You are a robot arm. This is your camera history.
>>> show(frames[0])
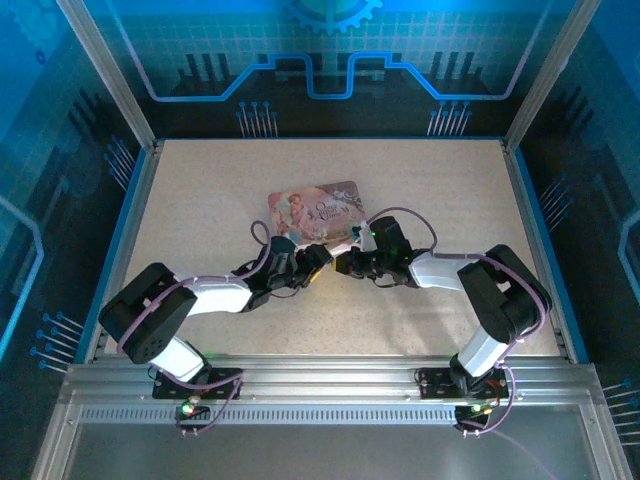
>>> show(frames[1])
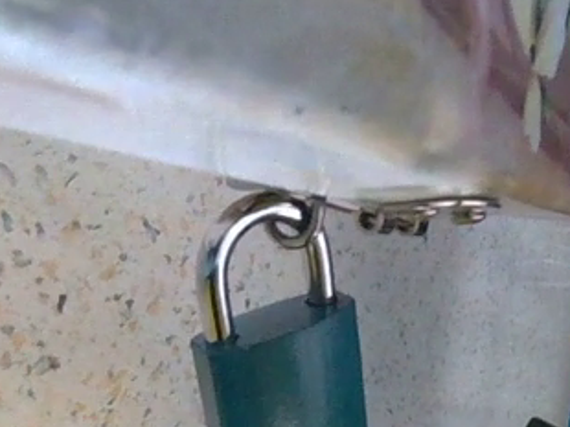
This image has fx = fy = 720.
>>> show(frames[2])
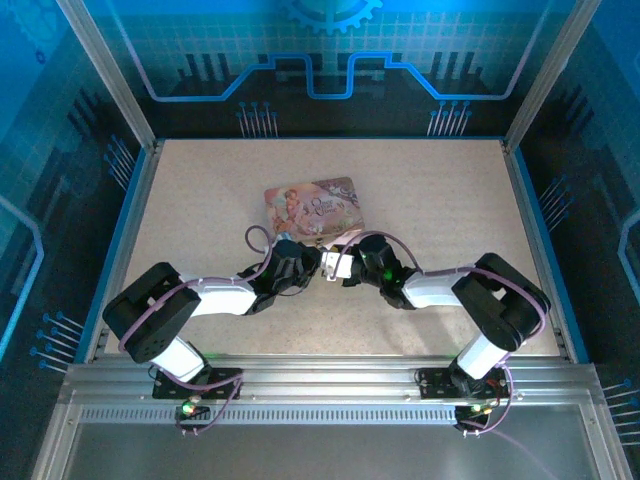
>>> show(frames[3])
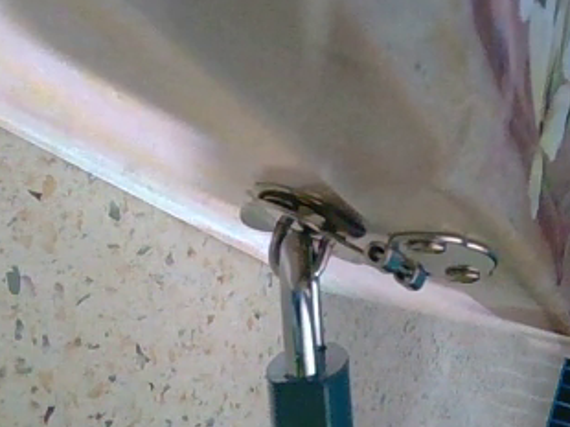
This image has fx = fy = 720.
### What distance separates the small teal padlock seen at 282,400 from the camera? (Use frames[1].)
9.6 cm

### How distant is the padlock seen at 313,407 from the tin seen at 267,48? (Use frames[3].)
4.9 cm

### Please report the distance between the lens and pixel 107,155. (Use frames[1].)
14.2 cm

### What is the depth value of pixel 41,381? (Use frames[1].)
13.4 cm

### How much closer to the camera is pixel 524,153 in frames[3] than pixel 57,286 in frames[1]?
4.9 cm

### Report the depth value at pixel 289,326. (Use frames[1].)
9.7 cm

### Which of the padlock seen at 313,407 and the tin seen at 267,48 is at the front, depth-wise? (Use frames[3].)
the tin

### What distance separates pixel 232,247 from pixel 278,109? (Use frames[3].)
11.9 cm

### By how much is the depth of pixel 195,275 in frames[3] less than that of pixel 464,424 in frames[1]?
17.6 cm

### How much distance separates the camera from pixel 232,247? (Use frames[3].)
18.4 cm

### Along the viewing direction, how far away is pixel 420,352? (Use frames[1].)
28.9 cm

